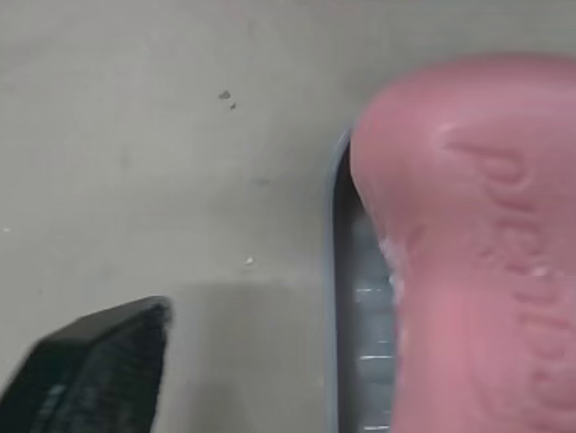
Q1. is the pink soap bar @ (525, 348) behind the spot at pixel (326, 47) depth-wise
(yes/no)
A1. No

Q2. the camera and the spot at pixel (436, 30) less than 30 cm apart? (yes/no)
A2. Yes

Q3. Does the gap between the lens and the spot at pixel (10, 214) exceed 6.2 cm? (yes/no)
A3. Yes

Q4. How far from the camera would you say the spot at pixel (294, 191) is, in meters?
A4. Around 0.117 m.

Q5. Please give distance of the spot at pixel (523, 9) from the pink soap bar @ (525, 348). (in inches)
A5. approx 2.8 in

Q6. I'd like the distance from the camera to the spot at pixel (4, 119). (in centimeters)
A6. Close to 13.2 cm.

